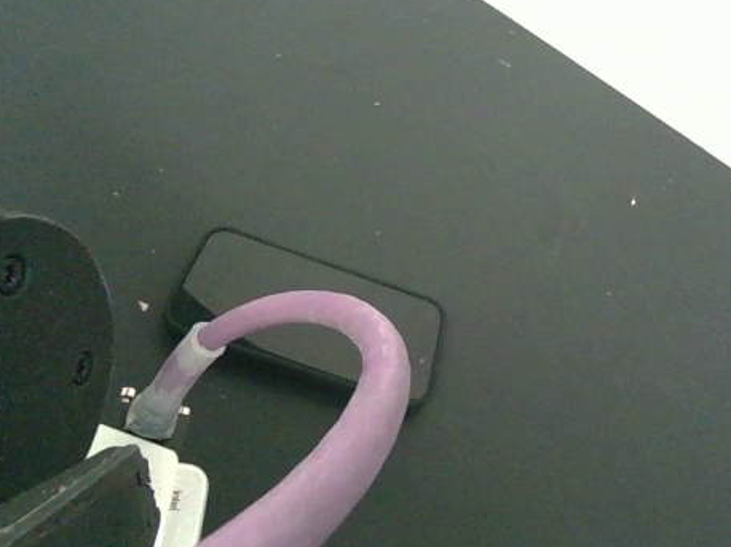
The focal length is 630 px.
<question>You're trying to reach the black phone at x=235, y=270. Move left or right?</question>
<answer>left</answer>
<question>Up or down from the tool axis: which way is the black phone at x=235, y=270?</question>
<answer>down</answer>
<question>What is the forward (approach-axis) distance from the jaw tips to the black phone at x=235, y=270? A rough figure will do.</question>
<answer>0.25 m</answer>
